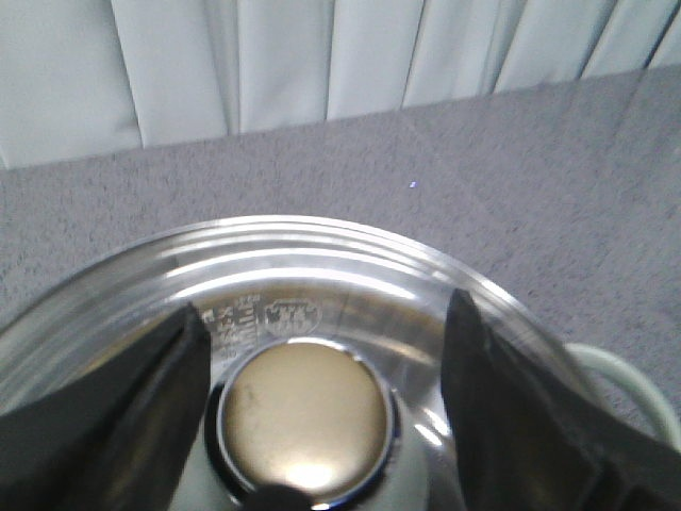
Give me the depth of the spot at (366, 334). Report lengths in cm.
23.9
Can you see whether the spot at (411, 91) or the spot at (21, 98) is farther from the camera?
spot at (411, 91)
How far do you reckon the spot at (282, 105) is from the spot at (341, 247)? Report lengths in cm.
33.0
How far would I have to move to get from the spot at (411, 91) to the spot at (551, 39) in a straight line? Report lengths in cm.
18.5
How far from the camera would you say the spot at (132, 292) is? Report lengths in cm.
21.5
